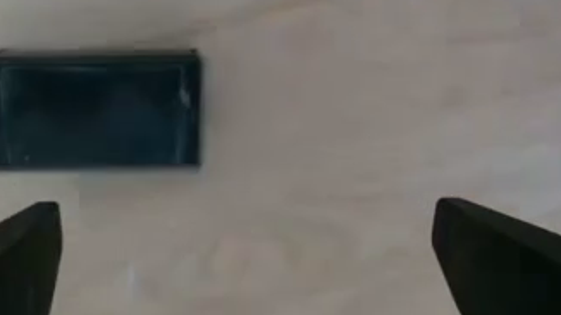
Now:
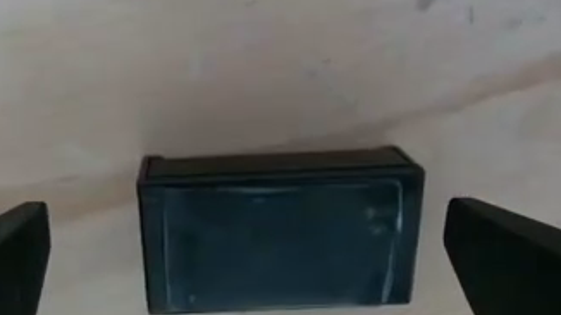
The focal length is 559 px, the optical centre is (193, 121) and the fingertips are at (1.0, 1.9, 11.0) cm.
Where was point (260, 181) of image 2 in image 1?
[81, 64]
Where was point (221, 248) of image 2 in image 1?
[48, 116]
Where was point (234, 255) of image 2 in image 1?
[59, 122]
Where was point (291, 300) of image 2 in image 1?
[106, 159]
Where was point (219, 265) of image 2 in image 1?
[47, 130]
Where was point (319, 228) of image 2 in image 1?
[124, 101]
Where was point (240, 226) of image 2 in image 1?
[64, 98]
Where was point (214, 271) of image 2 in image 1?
[45, 135]
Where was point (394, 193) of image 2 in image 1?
[178, 75]
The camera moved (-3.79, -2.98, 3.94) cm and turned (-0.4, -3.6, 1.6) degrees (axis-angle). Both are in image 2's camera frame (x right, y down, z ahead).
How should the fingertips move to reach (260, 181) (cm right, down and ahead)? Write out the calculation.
Match in image 1: (81, 64)
Lens distortion: small
With the camera's turn undone = (81, 64) rotated by (0.4, 3.6, -1.6) degrees = (115, 63)
Disparity in x = 115 - 260 = -145 px
Pixels from centre = 115 - 193 = -78 px
Depth = (focal length * move right - pixels from centre * move ahead) / disparity = (559 * (-3.79) - (-78) * 3.94) / (-145) = (-2118.61 - (-307.32)) / (-145) = -1811.29 / (-145) = 12.5 cm
Right of the camera = (x - centre x) * depth / focal length = (260 - 193) * 12.5 / 559 = 1.5 cm
Down from the camera = (y - centre y) * depth / focal length = (181 - 121) * 12.5 / 559 = 1.3 cm
Offset = (right, down, depth) - fingertips = (1.5, 1.3, 12.5) - (1.0, 1.9, 11.0) = (0.5, -0.6, 1.5) cm
Would the fingertips close on that exact spot? no
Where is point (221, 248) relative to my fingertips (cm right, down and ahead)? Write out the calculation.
Match in image 1: (48, 116)
Lens distortion: small
With the camera's turn undone = (48, 116) rotated by (0.4, 3.6, -1.6) degrees = (85, 116)
Disparity in x = 85 - 221 = -136 px
Pixels from centre = 85 - 193 = -108 px
Depth = (focal length * move right - pixels from centre * move ahead) / disparity = (559 * (-3.79) - (-108) * 3.94) / (-136) = (-2118.61 - (-425.52)) / (-136) = -1693.09 / (-136) = 12.4 cm
Right of the camera = (x - centre x) * depth / focal length = (221 - 193) * 12.4 / 559 = 0.6 cm
Down from the camera = (y - centre y) * depth / focal length = (248 - 121) * 12.4 / 559 = 2.8 cm
Offset = (right, down, depth) - fingertips = (0.6, 2.8, 12.4) - (1.0, 1.9, 11.0) = (-0.4, 0.9, 1.4) cm
Would the fingertips close on that exact spot? maybe
